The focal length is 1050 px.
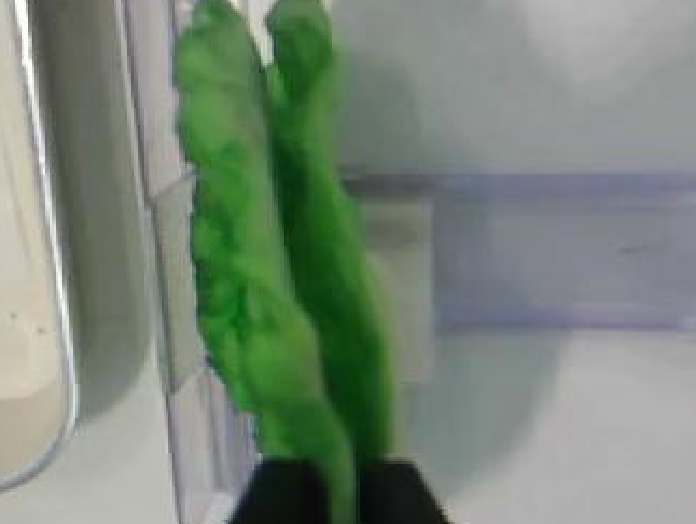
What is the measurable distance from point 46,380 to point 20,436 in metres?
0.015

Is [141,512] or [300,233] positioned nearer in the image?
[300,233]

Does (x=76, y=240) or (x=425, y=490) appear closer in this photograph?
(x=425, y=490)

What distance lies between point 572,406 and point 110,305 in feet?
0.343

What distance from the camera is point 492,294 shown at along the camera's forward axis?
223 mm

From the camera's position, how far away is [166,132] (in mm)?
221

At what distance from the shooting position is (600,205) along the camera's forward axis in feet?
0.700

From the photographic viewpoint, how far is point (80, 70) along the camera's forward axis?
0.717 ft

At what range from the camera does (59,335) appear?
21.7cm

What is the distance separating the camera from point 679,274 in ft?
0.709

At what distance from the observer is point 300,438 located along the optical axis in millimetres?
112

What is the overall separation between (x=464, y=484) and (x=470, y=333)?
0.125ft

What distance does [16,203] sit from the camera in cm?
22.9

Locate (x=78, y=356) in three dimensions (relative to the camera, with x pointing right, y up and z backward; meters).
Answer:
(-0.057, -0.020, -0.219)

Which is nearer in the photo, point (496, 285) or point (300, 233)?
point (300, 233)

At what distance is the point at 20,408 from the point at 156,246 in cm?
5.2

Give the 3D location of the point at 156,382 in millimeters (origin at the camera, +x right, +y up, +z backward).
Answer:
(-44, -28, -240)

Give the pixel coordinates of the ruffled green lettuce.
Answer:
[268, 264]
